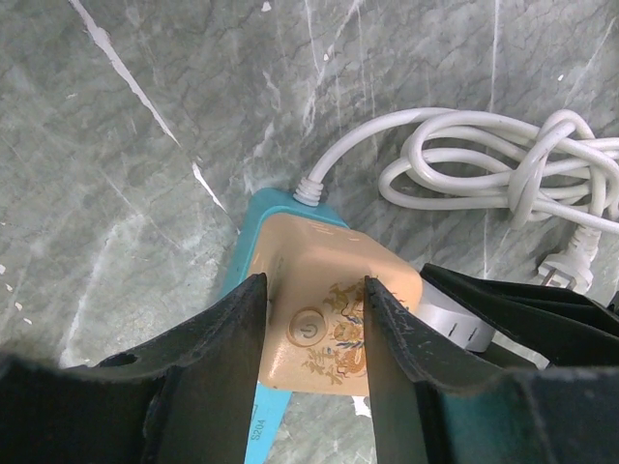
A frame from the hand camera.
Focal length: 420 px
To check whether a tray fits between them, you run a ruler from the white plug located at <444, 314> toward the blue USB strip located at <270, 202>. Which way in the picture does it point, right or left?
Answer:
left
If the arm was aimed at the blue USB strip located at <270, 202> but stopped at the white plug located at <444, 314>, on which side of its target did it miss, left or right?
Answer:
right
